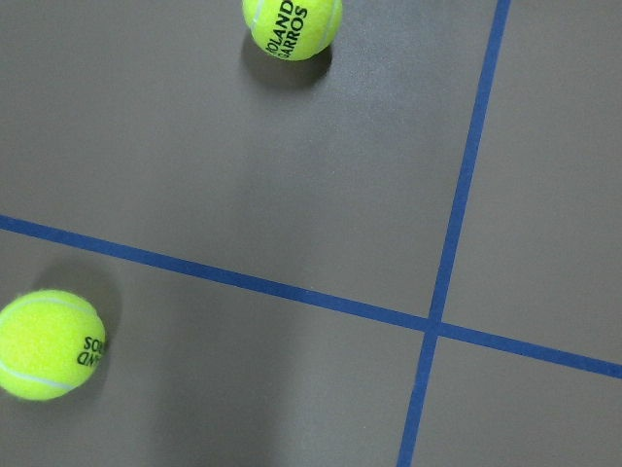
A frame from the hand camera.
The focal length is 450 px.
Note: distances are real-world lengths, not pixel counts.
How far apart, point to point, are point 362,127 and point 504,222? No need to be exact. about 130 millimeters
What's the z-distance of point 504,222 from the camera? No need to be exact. about 340 millimeters
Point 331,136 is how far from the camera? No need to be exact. about 343 millimeters
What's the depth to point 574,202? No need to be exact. about 341 millimeters
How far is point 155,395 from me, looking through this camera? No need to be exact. about 328 millimeters
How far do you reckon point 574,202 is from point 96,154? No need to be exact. about 366 millimeters
